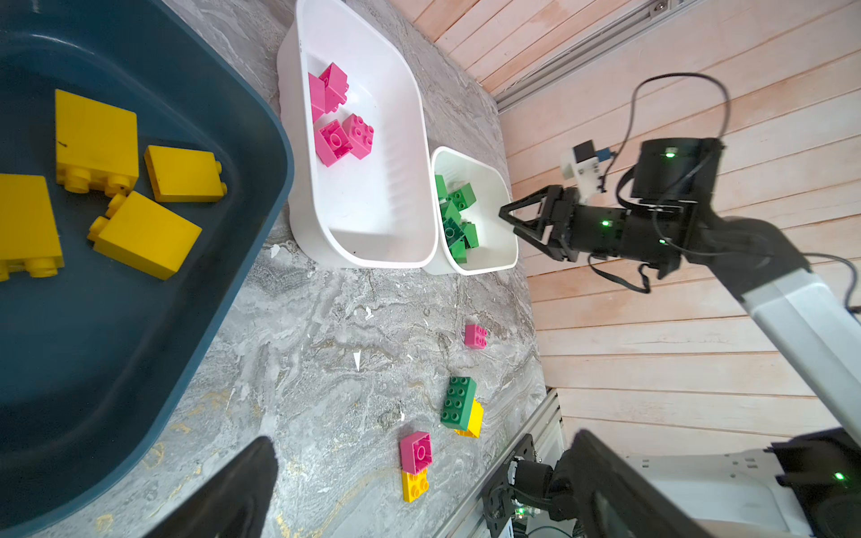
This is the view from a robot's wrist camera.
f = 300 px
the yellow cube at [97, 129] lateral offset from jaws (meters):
0.181 to the left
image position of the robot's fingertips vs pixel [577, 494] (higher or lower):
higher
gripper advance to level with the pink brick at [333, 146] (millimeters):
273
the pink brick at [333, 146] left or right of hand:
left
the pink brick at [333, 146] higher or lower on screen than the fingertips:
higher
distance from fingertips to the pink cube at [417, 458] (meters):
0.281
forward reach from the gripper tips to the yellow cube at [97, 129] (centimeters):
12.8
